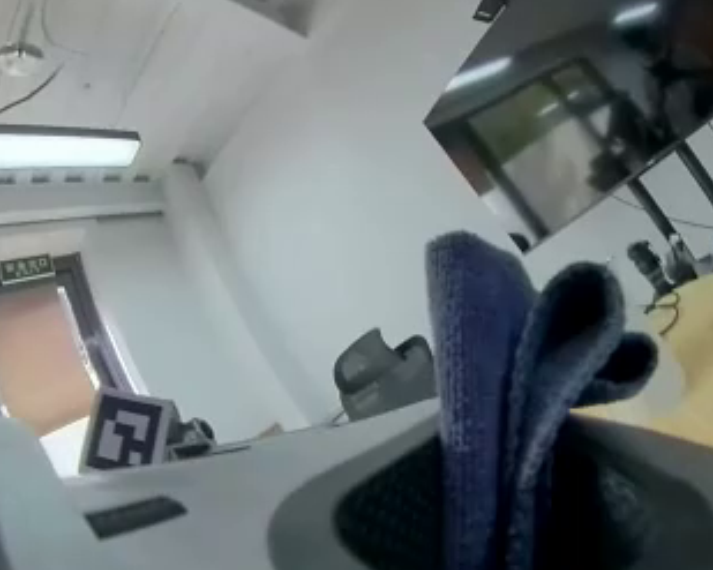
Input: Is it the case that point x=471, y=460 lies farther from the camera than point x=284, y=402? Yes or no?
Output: No
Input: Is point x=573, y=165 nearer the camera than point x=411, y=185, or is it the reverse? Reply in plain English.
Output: Point x=573, y=165 sits closer.
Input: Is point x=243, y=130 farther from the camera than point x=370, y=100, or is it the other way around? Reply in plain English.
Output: That would be point x=243, y=130.
